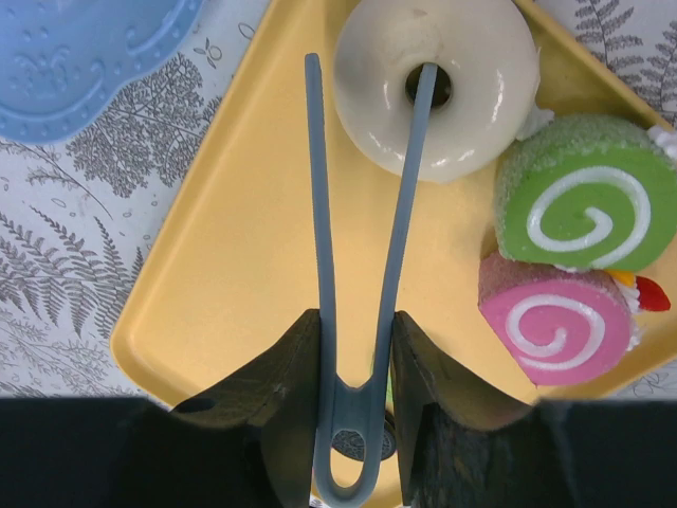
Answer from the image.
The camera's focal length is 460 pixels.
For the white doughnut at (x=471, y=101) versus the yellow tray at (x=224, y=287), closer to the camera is the white doughnut.
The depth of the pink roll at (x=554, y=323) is 6.9 inches.
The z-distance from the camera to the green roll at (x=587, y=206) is 5.8 inches.
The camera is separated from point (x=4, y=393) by 15.6 inches.
